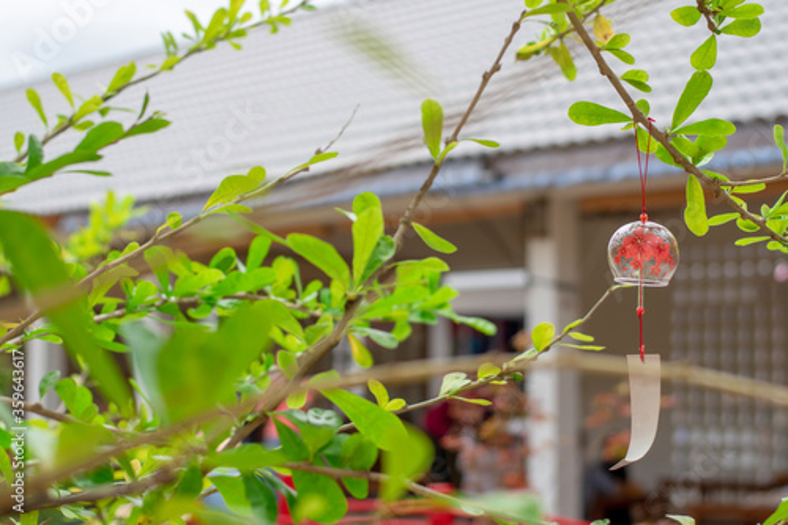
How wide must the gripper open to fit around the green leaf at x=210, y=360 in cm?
The green leaf at x=210, y=360 measures 3.3 centimeters across.
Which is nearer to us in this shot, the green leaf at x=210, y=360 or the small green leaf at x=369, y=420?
For the green leaf at x=210, y=360 versus the small green leaf at x=369, y=420, closer to the camera is the green leaf.
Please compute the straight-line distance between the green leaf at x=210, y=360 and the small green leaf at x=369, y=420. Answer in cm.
Between the green leaf at x=210, y=360 and the small green leaf at x=369, y=420, the distance is 22.0 centimeters.
